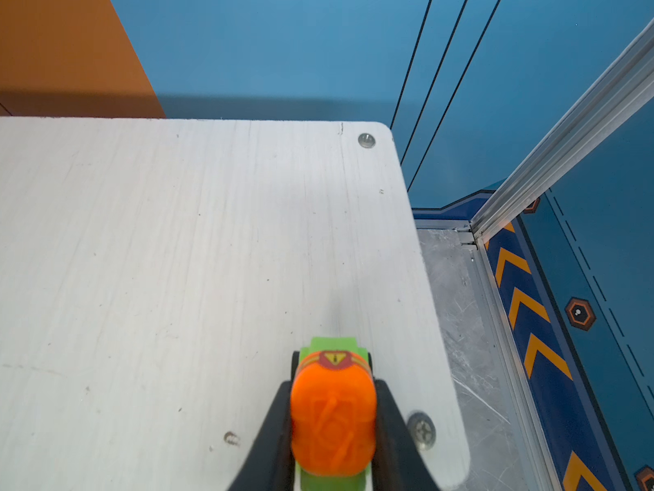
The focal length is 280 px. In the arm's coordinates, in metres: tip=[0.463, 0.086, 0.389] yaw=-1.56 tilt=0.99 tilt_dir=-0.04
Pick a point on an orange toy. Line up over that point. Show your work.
Orange toy: pixel (332, 394)
Where the gripper would land: (329, 394)
Error right in the image ~ -0.001 m
Error up in the image ~ 0.000 m
Image right, in the arm's axes = (cos(yaw), sin(yaw)) = (cos(-1.56), sin(-1.56)) = (0.011, -1.000)
Image up, in the arm's axes = (-sin(yaw), cos(yaw)) = (1.000, 0.011)
Move = error right * image right + error up * image up = -0.001 * (0.011, -1.000) + 0.000 * (1.000, 0.011) = (0.000, 0.001) m
New position = tip + move = (0.463, 0.086) + (0.000, 0.001) = (0.463, 0.087) m
Length of the move = sqrt(0.000**2 + 0.001**2) = 0.001 m
Already lined up (within 0.02 m)? 0.001 < 0.02, so yes
